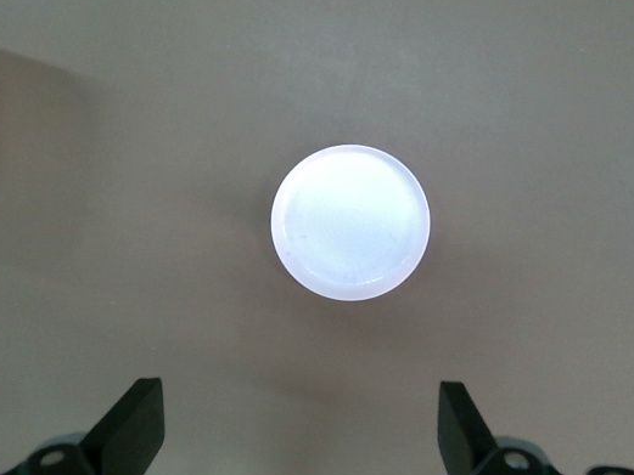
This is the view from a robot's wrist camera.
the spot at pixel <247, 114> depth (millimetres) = 550
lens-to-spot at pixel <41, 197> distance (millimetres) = 592
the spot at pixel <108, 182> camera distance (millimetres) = 581
